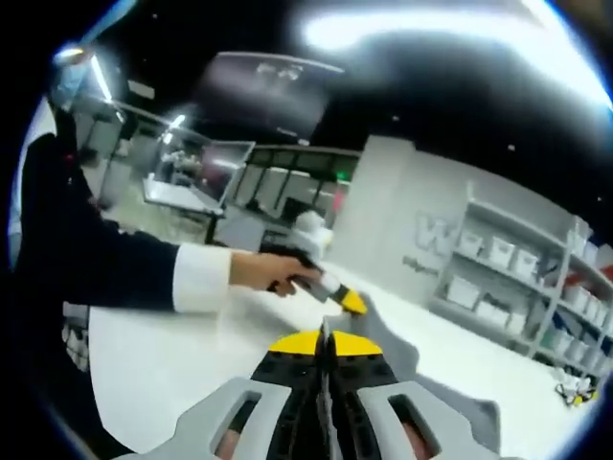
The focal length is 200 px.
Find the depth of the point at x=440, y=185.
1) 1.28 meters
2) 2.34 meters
2
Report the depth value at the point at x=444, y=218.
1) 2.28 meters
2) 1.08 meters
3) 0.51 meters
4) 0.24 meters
1
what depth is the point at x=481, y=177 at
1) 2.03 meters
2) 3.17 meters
1
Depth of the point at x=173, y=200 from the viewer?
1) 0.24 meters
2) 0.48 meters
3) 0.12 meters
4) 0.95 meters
2
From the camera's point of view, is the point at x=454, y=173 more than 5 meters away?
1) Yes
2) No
2
